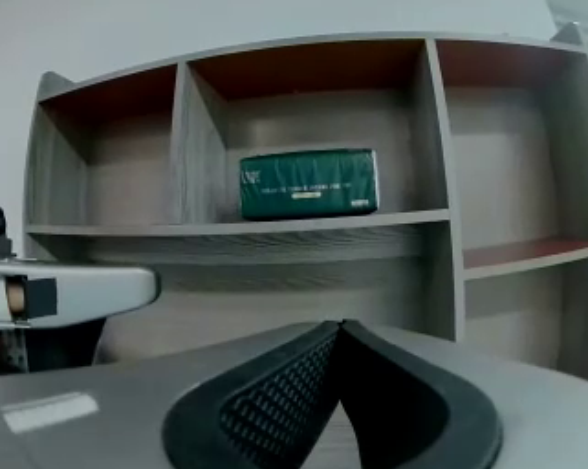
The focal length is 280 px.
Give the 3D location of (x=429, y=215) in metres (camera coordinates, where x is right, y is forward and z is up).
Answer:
(0.137, 0.258, 0.017)

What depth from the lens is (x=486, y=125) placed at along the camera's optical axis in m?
0.346

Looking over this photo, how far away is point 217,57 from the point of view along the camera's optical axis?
0.300 m

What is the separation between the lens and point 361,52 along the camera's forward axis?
0.936 ft

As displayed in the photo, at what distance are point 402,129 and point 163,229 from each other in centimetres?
35.7

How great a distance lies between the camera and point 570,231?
0.988ft

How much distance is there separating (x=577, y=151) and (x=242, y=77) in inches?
20.01

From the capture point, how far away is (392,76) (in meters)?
0.339

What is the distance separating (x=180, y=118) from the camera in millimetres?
307

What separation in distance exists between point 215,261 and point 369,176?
26.8 centimetres

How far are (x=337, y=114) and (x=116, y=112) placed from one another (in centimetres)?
39.1

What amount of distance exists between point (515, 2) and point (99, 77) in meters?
0.746

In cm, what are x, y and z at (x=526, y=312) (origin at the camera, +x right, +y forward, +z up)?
(36.4, 34.9, -14.2)

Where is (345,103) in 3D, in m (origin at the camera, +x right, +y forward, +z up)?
(0.076, 0.395, 0.205)

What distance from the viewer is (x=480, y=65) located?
0.279m

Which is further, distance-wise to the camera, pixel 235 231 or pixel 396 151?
pixel 396 151

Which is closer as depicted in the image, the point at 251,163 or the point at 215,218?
the point at 251,163

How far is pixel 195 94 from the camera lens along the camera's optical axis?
333 mm

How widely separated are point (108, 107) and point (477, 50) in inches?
22.38

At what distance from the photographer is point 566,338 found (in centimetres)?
31.7

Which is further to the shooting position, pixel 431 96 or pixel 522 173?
pixel 522 173
